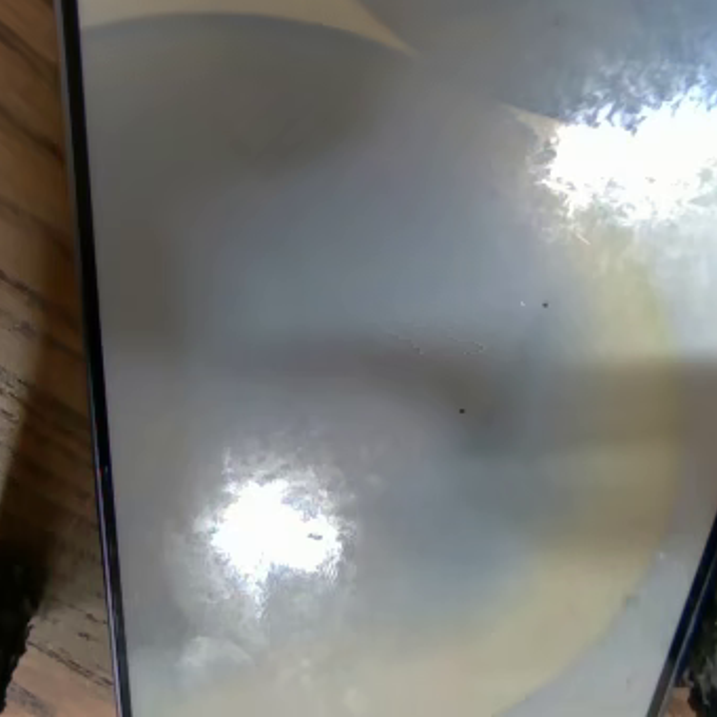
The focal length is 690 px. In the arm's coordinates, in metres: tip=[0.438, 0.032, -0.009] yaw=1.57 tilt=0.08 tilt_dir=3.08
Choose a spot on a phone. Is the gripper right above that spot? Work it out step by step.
Phone: pixel (462, 178)
Going straight down, the gripper lands at: (351, 580)
Offset right in the image ~ 0.012 m
Offset up in the image ~ 0.055 m
Image right, in the arm's axes = (cos(yaw), sin(yaw)) = (cos(1.57), sin(1.57)) = (0.001, 1.000)
Image up, in the arm's axes = (-sin(yaw), cos(yaw)) = (-1.000, 0.001)
Move = offset right * image right + offset up * image up = 0.012 * (0.001, 1.000) + 0.055 * (-1.000, 0.001) = (-0.055, 0.012) m
Goal = tip + move = (0.438, 0.032) + (-0.055, 0.012) = (0.383, 0.044) m
Distance to move = sqrt((-0.055)**2 + 0.012**2) = 0.056 m
Lined up (within 0.02 m)? 0.056 >= 0.02, so no
